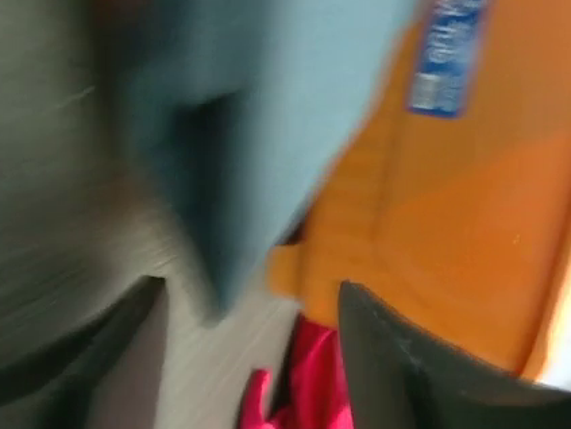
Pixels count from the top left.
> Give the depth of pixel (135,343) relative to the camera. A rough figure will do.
0.11 m
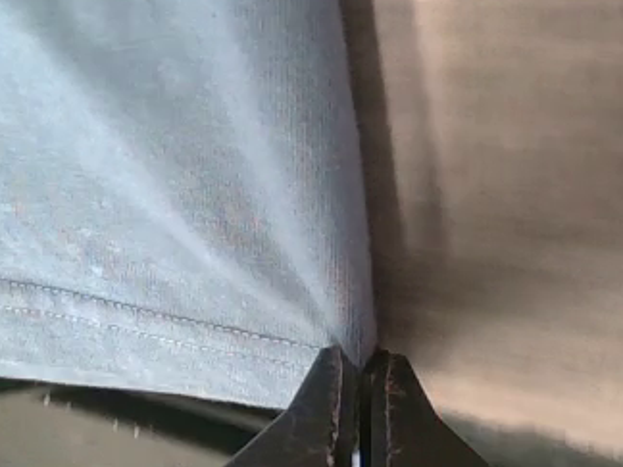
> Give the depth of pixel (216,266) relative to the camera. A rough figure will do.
0.15 m
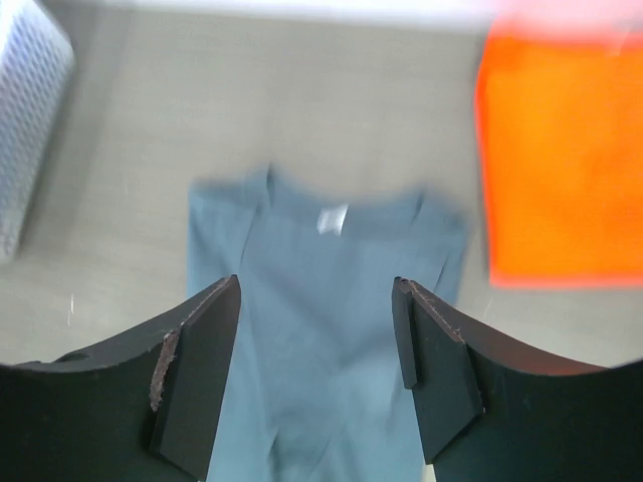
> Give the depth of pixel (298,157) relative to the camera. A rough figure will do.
0.40 m
